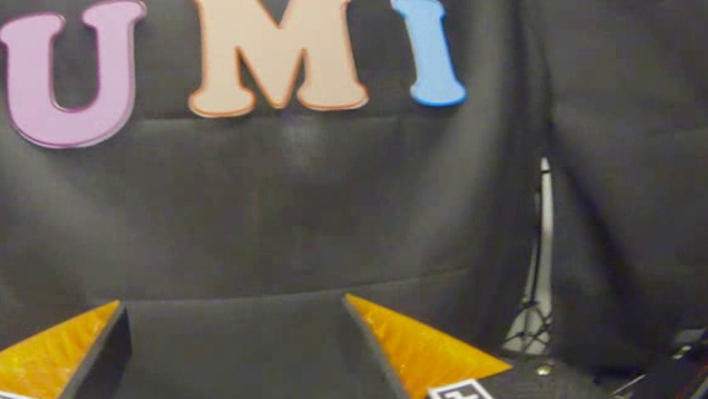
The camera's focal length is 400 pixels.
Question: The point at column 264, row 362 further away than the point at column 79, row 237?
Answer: yes

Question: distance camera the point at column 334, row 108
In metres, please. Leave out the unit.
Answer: 0.764

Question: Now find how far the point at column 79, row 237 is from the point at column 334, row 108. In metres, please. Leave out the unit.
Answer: 0.562

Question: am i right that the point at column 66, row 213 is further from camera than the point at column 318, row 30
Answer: no

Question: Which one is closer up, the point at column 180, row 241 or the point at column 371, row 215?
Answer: point at column 180, row 241

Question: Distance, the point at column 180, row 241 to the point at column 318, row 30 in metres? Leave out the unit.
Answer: 0.548

